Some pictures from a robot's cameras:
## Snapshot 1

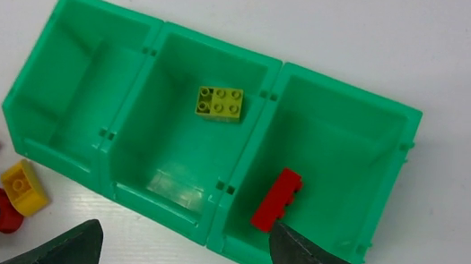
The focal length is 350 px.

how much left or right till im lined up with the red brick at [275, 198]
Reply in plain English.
Maybe 7.8 cm right.
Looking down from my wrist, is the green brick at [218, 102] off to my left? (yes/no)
no
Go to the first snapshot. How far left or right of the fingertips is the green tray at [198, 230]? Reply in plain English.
Roughly 0.6 cm right.
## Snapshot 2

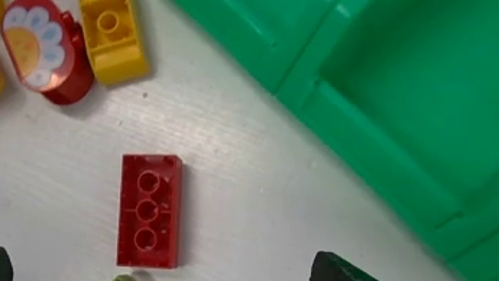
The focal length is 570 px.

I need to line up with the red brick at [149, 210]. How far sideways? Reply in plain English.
That's 1.3 cm left.
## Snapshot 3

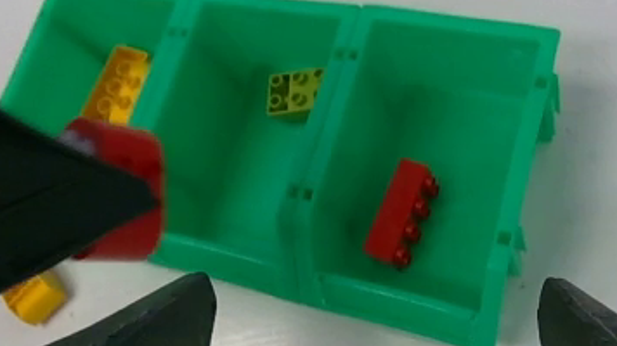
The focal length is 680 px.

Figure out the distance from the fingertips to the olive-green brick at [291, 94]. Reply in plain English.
33.7 cm, roughly.
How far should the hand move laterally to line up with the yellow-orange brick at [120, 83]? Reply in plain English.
Approximately 20.0 cm left.
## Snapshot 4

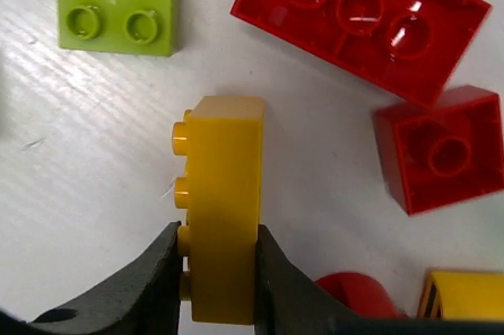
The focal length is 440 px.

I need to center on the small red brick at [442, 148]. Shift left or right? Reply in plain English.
It's right for the small red brick at [442, 148].
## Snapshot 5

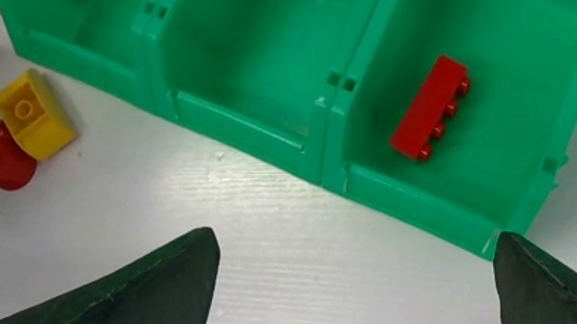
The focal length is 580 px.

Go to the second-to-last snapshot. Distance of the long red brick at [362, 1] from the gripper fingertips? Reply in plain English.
roughly 8.3 cm
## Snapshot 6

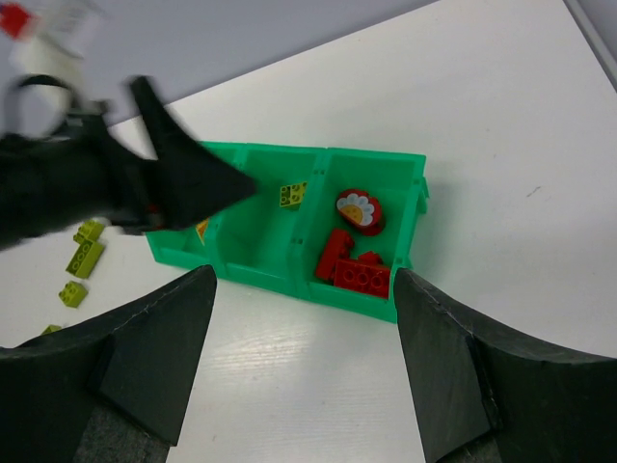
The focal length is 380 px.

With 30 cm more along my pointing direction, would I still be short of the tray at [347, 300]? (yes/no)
no
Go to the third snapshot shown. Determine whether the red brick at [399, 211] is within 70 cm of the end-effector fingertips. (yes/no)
yes
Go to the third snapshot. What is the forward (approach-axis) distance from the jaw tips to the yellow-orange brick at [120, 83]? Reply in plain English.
30.6 cm.
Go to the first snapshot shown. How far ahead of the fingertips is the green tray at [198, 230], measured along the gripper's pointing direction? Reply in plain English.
9.7 cm along the approach axis.
